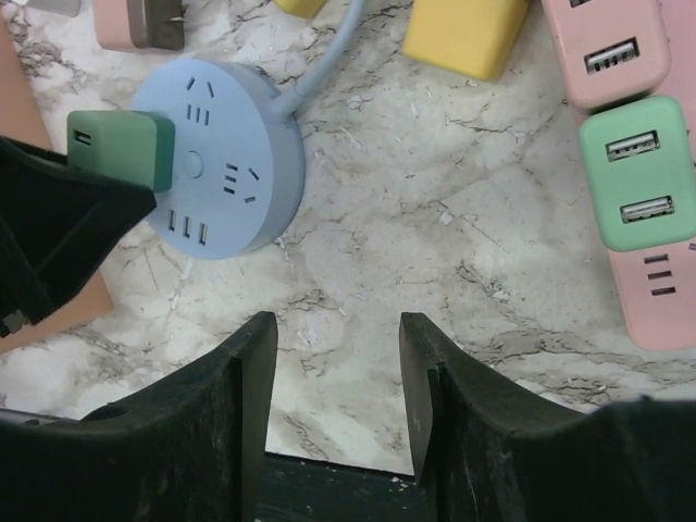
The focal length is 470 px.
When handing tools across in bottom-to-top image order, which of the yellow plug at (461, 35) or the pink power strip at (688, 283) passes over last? the yellow plug
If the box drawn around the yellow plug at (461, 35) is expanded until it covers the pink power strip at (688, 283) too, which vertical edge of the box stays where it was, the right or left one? left
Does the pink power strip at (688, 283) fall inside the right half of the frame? yes
